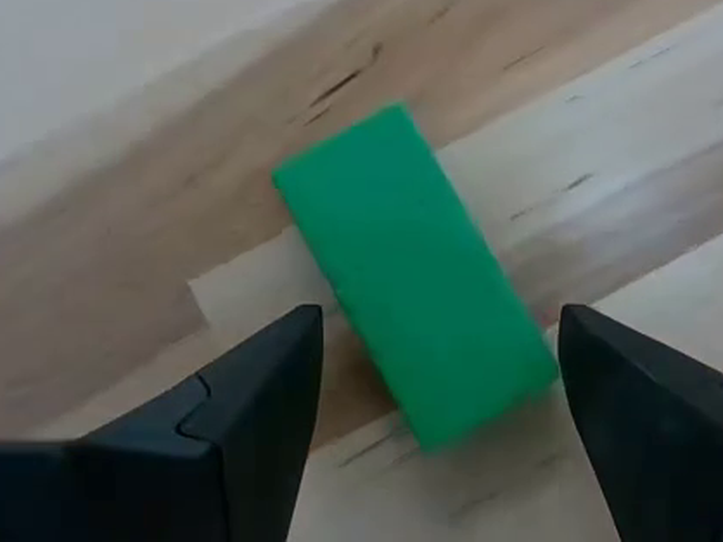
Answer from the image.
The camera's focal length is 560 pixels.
Say the depth of the green block at 419,272. In mm, please.
Answer:
110
Shift the hand to face the green block at 419,272: how much over and up or down? In mm, please. Positive means right and down.
Answer:
[-6, -11]
